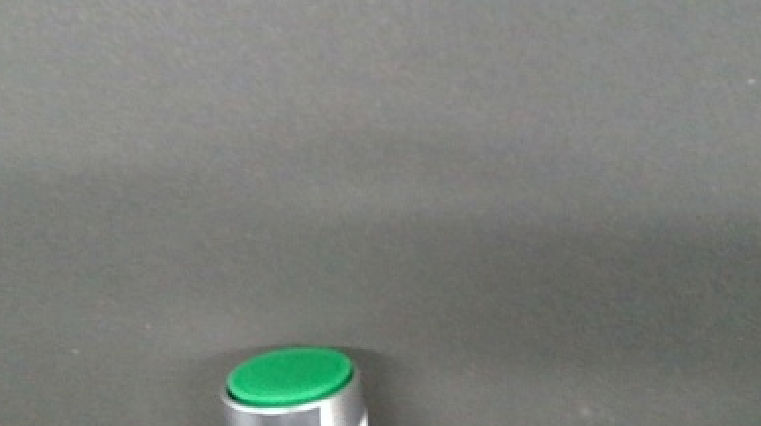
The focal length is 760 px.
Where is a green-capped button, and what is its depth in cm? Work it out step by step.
Pixel: (292, 375)
Opposite edges: (229, 387), (353, 367)
Span in pixels = √((353 − 229)² + (387 − 367)²) = 126 px
Real span ≈ 2.4 cm
Depth = focal length × real span / span in pixels = 760 × 2.4 / 126 = 14.5 cm
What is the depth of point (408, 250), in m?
0.157
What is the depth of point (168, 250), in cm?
16.1
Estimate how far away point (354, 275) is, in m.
0.159
